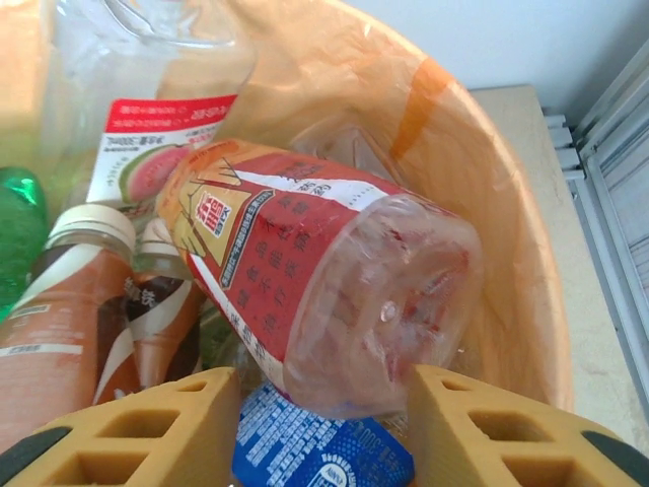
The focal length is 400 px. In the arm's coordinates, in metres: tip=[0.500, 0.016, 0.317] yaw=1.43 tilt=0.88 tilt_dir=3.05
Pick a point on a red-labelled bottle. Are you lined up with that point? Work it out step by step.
Red-labelled bottle: at (305, 275)
Going straight down, the gripper lands at: (324, 385)
Offset right in the image: about -0.003 m
Offset up in the image: about 0.021 m
Image right, in the arm's axes = (cos(yaw), sin(yaw)) = (cos(1.43), sin(1.43)) = (0.140, 0.990)
Image up, in the arm's axes = (-sin(yaw), cos(yaw)) = (-0.990, 0.140)
Move = offset right * image right + offset up * image up = -0.003 * (0.140, 0.990) + 0.021 * (-0.990, 0.140) = (-0.021, 0.000) m
New position = tip + move = (0.500, 0.016) + (-0.021, 0.000) = (0.479, 0.016) m
Distance to move = sqrt((-0.021)^2 + 0.000^2) = 0.021 m
Lined up (within 0.02 m)? 0.021 >= 0.02, so no
